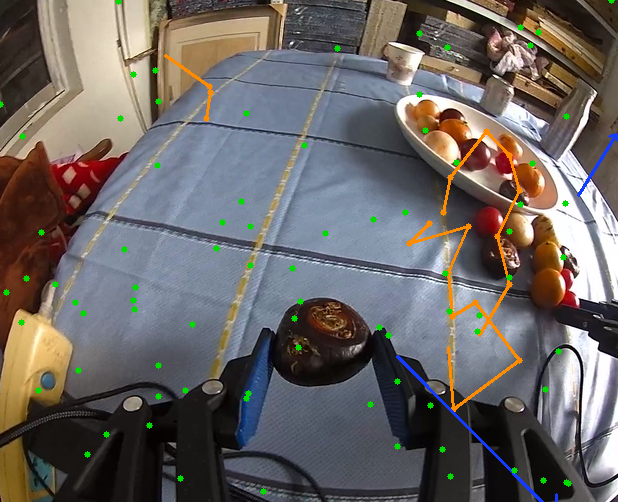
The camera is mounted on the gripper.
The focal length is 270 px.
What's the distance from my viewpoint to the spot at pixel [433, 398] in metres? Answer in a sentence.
Its depth is about 0.069 metres.
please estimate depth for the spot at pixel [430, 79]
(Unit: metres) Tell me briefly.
0.508 metres, roughly.
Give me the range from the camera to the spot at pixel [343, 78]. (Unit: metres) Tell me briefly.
Depth: 0.449 metres.
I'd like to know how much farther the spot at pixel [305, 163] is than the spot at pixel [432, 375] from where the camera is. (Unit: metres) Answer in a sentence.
That's about 0.115 metres.
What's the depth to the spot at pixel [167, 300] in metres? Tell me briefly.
0.178 metres from the camera.
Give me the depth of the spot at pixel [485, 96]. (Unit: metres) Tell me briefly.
0.440 metres or so.
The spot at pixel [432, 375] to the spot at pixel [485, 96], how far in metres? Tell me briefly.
~0.597 metres
